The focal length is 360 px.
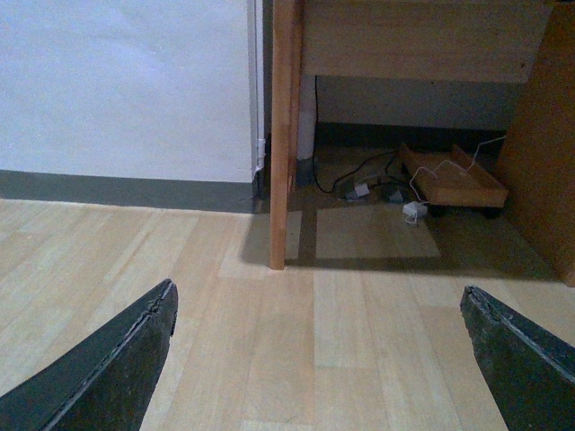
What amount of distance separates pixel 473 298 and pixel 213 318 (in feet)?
2.428

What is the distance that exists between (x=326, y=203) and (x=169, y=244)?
21.27 inches

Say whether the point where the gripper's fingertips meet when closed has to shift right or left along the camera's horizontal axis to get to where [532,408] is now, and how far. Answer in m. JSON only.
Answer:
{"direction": "right", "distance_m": 0.043}

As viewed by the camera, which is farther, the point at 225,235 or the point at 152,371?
the point at 225,235

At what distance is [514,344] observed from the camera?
0.080 meters

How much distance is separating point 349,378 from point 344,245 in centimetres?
43.4

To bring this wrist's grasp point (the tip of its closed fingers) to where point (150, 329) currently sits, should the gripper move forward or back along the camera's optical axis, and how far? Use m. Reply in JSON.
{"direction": "back", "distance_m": 0.019}

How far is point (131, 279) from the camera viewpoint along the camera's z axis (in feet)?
2.862

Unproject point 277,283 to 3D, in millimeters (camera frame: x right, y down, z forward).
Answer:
(-24, 154, 881)

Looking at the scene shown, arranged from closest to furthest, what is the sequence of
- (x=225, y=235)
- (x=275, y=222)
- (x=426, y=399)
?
(x=426, y=399) → (x=275, y=222) → (x=225, y=235)

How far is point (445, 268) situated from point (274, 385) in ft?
1.851

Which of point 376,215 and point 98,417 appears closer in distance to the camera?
point 98,417

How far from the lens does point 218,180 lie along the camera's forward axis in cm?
109.5

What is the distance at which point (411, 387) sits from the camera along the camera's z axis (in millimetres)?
639

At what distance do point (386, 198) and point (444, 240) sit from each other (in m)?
0.276

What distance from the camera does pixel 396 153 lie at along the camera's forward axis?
5.333 ft

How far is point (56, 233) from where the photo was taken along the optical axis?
104.3 centimetres

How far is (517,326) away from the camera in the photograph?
8.0 centimetres

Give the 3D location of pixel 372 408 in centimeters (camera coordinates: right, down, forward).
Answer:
(14.5, 31.9, 60.6)

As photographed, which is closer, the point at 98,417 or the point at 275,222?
the point at 98,417

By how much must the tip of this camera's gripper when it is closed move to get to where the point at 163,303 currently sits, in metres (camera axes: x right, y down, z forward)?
(-0.040, -0.001, -0.013)

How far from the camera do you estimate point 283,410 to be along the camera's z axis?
602 millimetres

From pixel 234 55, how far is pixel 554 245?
999 millimetres

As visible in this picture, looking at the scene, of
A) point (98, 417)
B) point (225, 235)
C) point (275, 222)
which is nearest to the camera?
point (98, 417)

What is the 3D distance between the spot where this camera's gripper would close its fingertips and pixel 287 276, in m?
0.813

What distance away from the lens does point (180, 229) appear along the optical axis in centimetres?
107.7

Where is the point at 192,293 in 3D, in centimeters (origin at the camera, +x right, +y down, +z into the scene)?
(-22.2, 17.1, 84.3)
